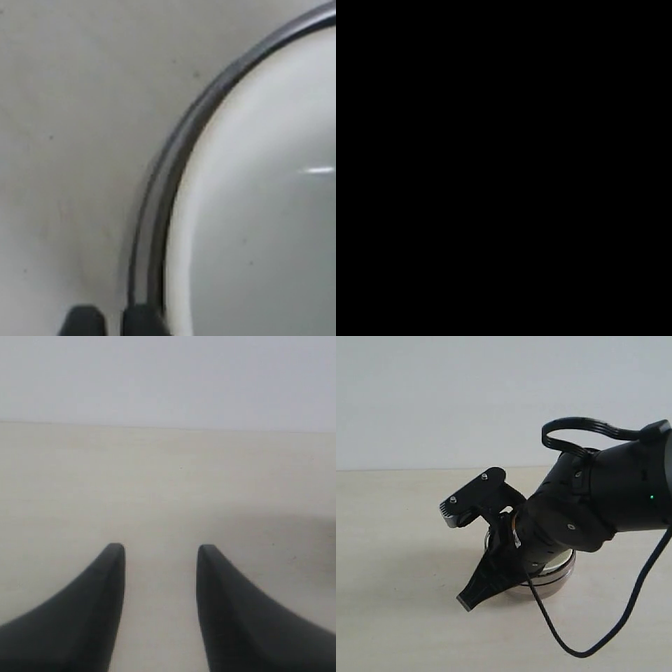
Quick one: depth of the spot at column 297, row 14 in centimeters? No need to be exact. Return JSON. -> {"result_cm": 25}
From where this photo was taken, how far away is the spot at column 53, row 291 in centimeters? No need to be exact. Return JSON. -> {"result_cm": 21}
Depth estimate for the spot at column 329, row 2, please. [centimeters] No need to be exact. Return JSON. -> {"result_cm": 24}
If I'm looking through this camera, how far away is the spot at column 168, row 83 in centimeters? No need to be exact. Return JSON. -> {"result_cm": 23}
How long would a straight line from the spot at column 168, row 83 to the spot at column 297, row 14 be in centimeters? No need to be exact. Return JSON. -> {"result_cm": 5}
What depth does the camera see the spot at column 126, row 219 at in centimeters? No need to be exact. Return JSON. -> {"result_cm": 22}
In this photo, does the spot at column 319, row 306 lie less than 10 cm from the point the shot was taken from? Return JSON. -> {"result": false}
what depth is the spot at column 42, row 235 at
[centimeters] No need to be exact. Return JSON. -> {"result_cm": 21}
